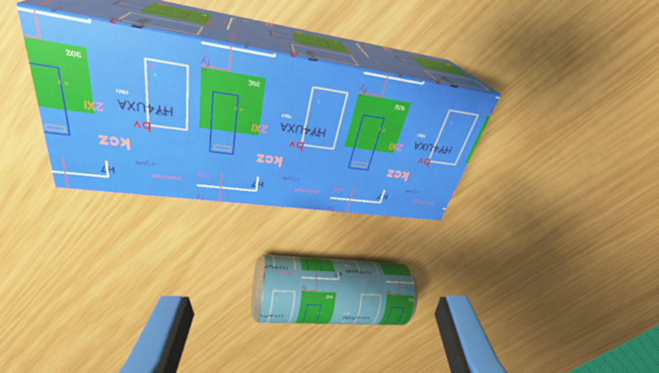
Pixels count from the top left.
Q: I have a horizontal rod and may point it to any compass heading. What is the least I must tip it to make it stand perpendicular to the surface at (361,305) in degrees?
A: 64
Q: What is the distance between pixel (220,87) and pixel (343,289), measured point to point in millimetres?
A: 186
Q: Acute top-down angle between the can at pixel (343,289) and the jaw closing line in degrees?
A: 12
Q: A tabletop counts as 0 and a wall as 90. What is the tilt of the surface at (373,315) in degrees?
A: 4
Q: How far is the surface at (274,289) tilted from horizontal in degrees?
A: 47
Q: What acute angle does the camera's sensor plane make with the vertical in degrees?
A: 55
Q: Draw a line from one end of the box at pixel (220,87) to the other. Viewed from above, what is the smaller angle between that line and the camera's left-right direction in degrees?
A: 13
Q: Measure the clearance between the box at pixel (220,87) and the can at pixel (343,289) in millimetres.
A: 85
